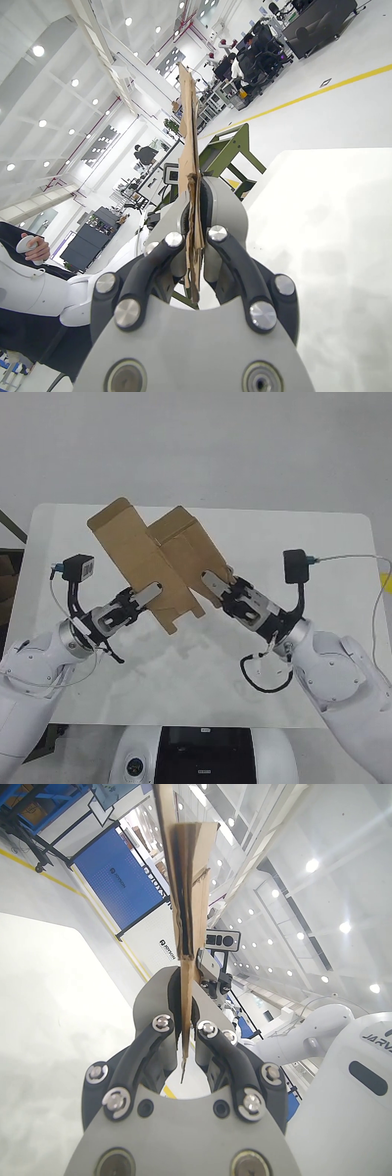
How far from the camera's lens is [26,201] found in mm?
4971

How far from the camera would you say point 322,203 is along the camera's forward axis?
41.0cm

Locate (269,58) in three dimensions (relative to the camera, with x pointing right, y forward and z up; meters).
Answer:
(1.644, 3.855, 3.133)

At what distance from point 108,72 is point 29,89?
2313mm

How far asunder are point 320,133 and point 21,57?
4.472 metres

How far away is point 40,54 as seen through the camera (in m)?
2.934

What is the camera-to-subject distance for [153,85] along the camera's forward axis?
5236 millimetres

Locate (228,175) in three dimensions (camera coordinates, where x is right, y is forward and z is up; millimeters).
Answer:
(384, 2323, 263)

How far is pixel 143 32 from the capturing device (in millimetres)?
5107

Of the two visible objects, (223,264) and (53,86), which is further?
(53,86)

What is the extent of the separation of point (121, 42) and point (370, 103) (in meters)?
5.469

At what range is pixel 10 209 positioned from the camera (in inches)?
179.64

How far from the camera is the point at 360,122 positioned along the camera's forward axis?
127.4 cm

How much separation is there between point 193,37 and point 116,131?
4391 mm

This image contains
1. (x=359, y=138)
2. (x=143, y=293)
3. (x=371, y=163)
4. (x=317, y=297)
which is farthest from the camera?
(x=359, y=138)

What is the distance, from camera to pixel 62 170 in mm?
5767

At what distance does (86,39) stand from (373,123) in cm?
525.0

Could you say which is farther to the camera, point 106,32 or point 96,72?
point 96,72

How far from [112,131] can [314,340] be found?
7.040m

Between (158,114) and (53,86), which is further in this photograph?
(158,114)

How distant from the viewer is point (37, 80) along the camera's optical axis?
3.339 metres

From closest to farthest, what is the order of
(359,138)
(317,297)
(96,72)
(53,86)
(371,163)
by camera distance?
(317,297) → (371,163) → (359,138) → (53,86) → (96,72)

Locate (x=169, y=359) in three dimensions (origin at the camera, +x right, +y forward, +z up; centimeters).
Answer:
(-0.8, 5.1, -4.7)
